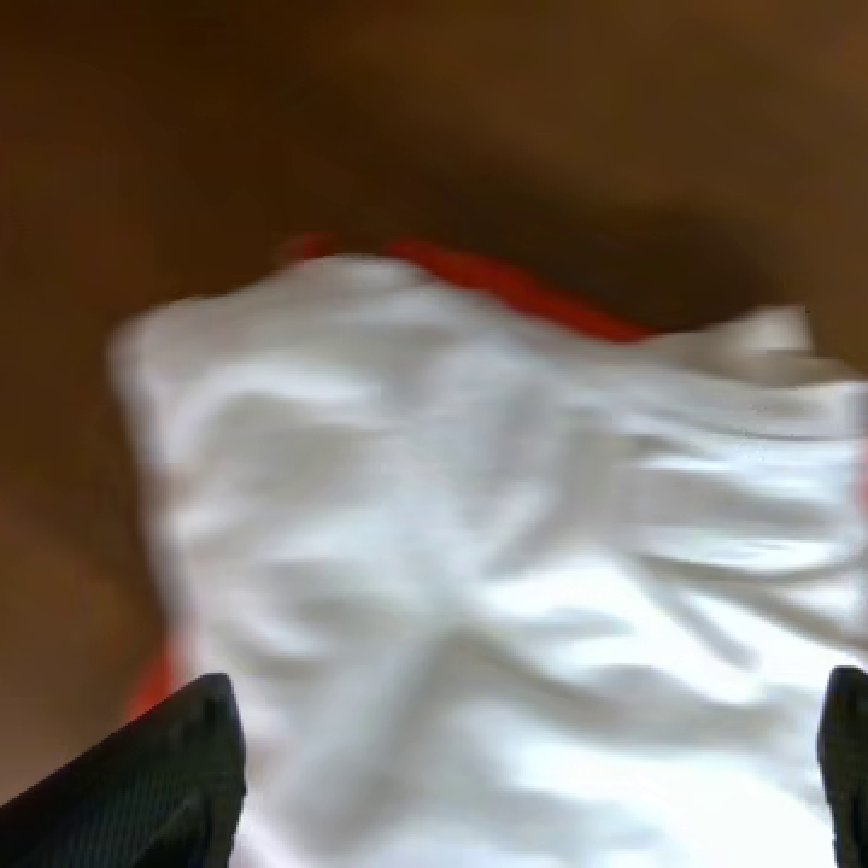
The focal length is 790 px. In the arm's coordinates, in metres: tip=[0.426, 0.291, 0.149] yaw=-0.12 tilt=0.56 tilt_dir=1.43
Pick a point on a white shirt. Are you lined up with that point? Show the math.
White shirt: at (514, 555)
Spot straight below the gripper: (527, 614)
Gap right in the image ≈ -0.004 m
Gap up in the image ≈ 0.014 m
Image right, in the arm's axes = (cos(yaw), sin(yaw)) = (cos(-0.12), sin(-0.12)) = (0.993, -0.120)
Image up, in the arm's axes = (-sin(yaw), cos(yaw)) = (0.120, 0.993)
Move = gap right * image right + gap up * image up = -0.004 * (0.993, -0.120) + 0.014 * (0.120, 0.993) = (-0.002, 0.014) m
Target = tip + move = (0.426, 0.291) + (-0.002, 0.014) = (0.424, 0.305) m
Distance to move = sqrt((-0.002)^2 + 0.014^2) = 0.014 m
Lined up (within 0.02 m)? 0.014 < 0.02, so yes
